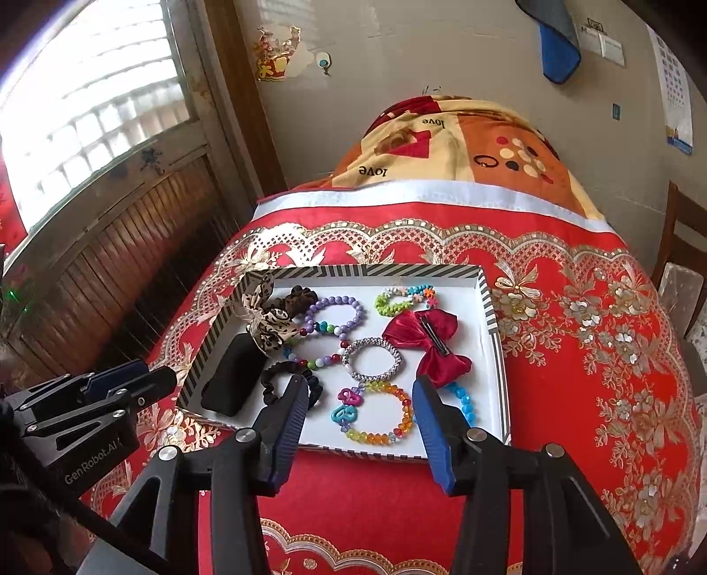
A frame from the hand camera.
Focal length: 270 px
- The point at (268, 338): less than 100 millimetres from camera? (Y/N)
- N.
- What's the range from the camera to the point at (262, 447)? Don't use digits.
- Seventy-four millimetres.
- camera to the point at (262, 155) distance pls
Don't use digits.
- Six hundred eighty-three millimetres.
